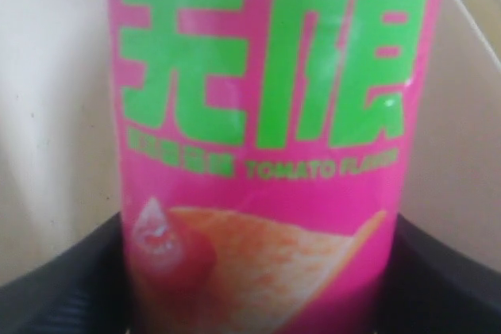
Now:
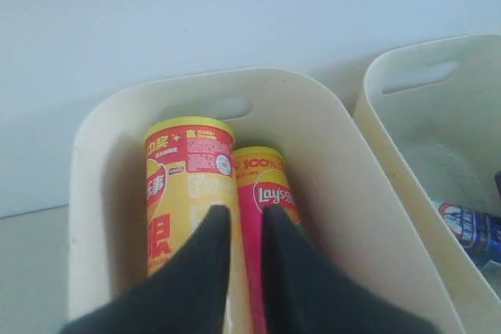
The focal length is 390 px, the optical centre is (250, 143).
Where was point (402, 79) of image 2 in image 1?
out of view
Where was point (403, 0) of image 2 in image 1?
out of view
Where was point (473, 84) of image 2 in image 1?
out of view
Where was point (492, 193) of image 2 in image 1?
out of view
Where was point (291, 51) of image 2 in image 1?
out of view
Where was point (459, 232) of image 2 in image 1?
out of view
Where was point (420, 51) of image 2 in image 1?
out of view
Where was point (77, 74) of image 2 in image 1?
out of view
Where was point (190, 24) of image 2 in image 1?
out of view
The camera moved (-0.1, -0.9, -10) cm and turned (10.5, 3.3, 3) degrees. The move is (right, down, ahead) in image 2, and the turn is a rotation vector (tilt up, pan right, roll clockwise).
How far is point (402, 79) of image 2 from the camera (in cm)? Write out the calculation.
Match in image 1: out of view, so can't triangulate
Depth by eye ≈ 35.9 cm
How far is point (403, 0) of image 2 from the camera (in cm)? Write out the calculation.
Match in image 1: out of view, so can't triangulate
Depth by eye ≈ 29.3 cm
